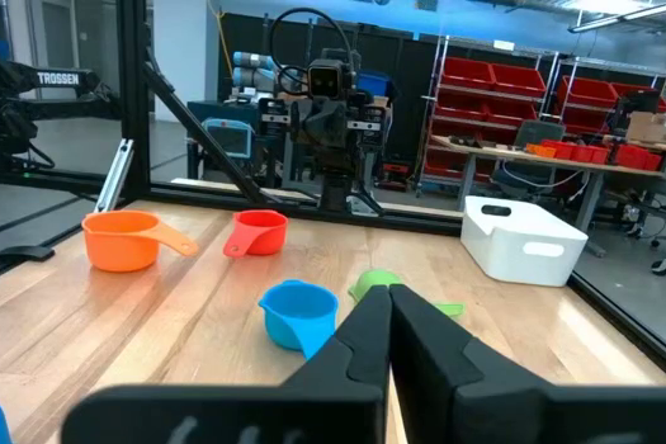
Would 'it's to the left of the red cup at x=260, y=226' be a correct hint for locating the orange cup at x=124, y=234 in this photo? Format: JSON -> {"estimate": "yes"}
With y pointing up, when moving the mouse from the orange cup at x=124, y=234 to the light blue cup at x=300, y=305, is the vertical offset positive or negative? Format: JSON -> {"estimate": "negative"}
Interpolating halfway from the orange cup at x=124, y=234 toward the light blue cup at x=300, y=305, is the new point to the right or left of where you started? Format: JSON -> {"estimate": "right"}
